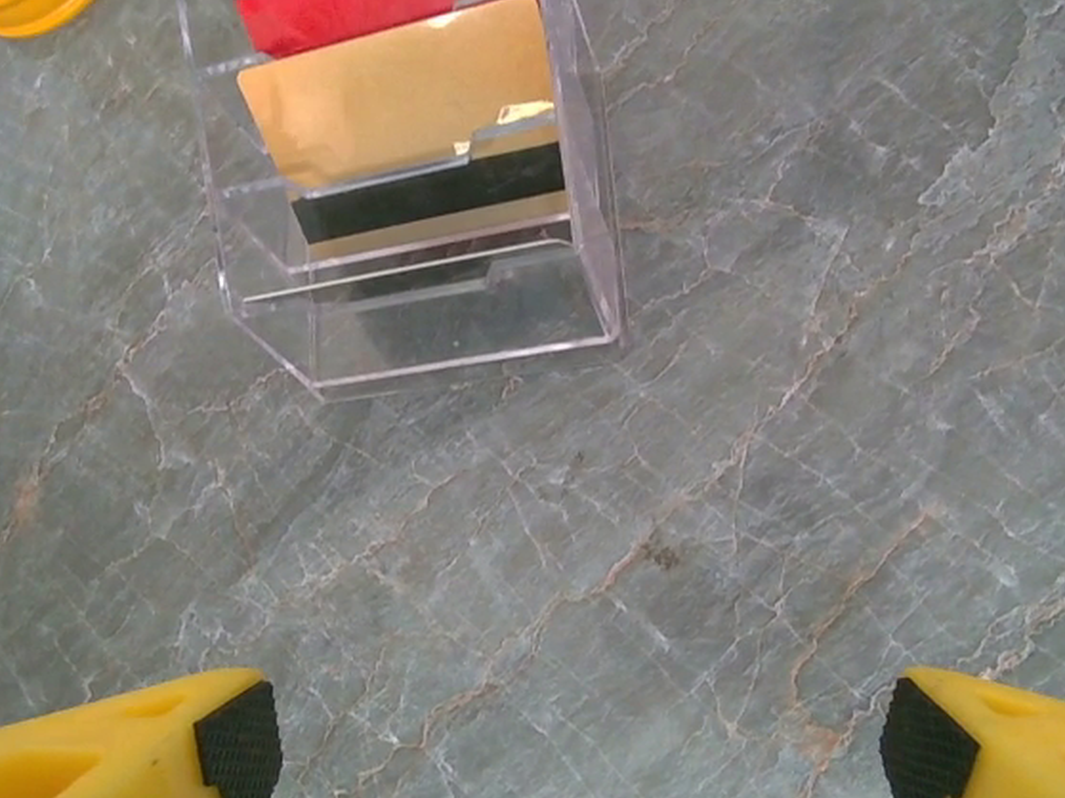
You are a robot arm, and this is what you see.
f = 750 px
For grasp planning: is the width of the tan credit card at (397, 98) more than 1.9 cm? Write 1 for yes and 0 for no.
1
Holding the camera still, in which sideways direction must the red card at (294, 8) be moved to be centred in the image?
Right.
How far should the tan credit card at (397, 98) move left/right, up/down and forward/back, in the camera's frame, to reach where the red card at (294, 8) is? Answer in centimeters.
Left: 2.9 cm, up: 2.7 cm, forward: 0.5 cm.
